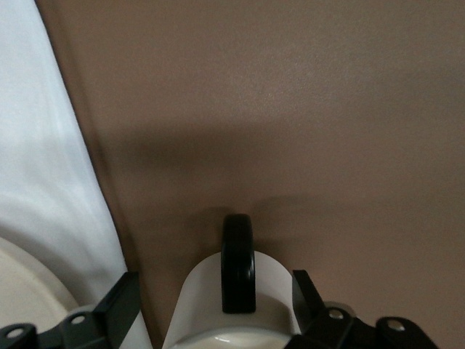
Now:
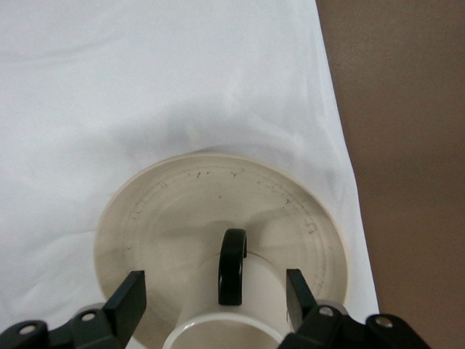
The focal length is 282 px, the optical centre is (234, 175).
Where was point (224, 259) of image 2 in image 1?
moved
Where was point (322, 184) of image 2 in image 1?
[87, 252]
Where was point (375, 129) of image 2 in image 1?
[142, 192]
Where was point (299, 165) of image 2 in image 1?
[57, 229]
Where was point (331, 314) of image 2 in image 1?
on the gripper
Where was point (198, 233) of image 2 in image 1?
out of view
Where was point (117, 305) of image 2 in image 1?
on the gripper
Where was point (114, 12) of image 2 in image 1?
out of view
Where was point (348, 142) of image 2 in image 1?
[113, 205]
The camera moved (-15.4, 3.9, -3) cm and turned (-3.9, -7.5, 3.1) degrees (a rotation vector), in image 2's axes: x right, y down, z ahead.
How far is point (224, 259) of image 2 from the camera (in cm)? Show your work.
In image 1: it moved, so can't triangulate
Depth ≈ 19.6 cm
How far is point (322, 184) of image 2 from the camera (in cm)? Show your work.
In image 1: (87, 252)
Lens distortion: small
Corrected for the turn = (87, 252) rotated by (3.9, 7.5, -3.1) degrees = (137, 234)
Shift in x = 137 − 322 = -185 px
Pixels from centre = 137 − 234 = -97 px
Depth = (focal length × move right − pixels from centre × move ahead) / shift = (282 × (-15.4) − (-97) × (-3)) / (-185) = (-4342.8 − 291) / (-185) = -4633.8 / (-185) = 25.0 cm
